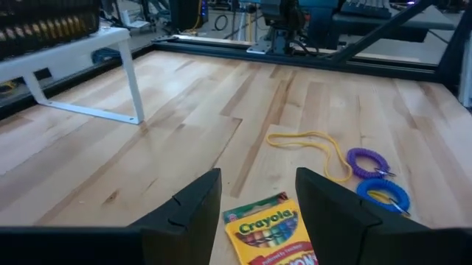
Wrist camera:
### If a crop mistakenly cut the purple coil out of the photo, which half was removed, left or right?
Right.

### If the purple coil slid sideways at a constant speed, which way, left or right, would get it out of the photo later?
Left.

